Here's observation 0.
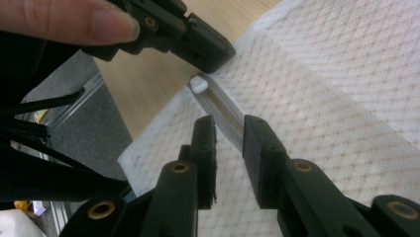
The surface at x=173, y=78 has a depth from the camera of 17.7cm.
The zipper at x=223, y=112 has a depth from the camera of 15.3cm.
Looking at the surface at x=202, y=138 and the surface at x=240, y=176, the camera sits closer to the surface at x=202, y=138.
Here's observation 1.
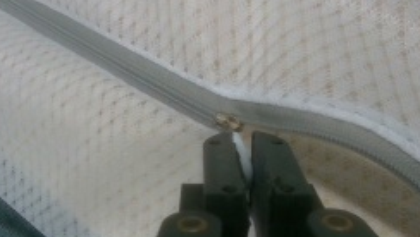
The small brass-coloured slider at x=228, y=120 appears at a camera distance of 15.5cm.
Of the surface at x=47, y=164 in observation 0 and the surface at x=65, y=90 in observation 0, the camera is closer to the surface at x=47, y=164 in observation 0.
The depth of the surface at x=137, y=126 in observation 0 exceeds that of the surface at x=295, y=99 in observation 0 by 4.1cm.
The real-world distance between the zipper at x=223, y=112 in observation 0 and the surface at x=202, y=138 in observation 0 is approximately 7.4cm.
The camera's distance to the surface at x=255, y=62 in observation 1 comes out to 16.2cm.
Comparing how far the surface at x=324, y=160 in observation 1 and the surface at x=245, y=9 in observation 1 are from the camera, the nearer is the surface at x=324, y=160 in observation 1.
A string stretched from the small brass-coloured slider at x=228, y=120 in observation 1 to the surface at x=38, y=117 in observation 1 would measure 10.0cm.
